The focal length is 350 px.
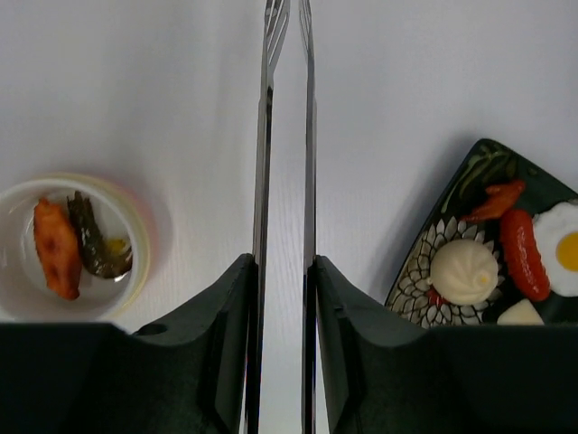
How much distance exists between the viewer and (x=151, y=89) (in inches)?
11.20

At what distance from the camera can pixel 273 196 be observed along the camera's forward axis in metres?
0.308

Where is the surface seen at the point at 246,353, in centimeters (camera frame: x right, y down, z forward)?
(-1.6, 4.8, 12.7)

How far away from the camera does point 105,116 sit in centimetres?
28.2

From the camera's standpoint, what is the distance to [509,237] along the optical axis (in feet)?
1.035

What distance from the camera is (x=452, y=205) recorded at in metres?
0.317

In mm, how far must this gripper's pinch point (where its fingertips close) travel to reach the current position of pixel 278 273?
171

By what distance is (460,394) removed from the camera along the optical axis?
37 mm

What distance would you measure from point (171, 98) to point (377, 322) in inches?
10.57

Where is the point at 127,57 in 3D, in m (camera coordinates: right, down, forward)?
(-0.130, -0.130, 0.280)

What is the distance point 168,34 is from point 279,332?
27.1 centimetres

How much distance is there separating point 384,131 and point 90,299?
11.17 inches

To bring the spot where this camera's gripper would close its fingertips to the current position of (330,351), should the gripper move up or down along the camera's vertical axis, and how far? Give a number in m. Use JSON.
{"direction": "down", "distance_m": 0.023}

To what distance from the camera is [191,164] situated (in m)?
0.296

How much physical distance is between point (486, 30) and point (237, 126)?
24.4 cm

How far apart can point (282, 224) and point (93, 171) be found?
162 millimetres

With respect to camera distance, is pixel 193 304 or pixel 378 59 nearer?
pixel 193 304

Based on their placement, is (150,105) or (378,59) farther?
(378,59)

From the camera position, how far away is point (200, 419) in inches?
2.79

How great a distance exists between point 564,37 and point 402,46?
0.534 ft

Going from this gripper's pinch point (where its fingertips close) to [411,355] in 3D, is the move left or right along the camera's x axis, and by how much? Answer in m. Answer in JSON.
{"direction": "right", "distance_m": 0.017}

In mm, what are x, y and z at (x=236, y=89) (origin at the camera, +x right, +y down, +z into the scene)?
(-45, -109, 294)

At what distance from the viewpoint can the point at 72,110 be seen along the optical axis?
0.913ft

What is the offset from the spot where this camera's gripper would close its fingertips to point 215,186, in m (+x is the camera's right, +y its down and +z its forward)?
(-0.062, -0.048, 0.151)

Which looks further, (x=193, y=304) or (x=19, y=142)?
(x=19, y=142)
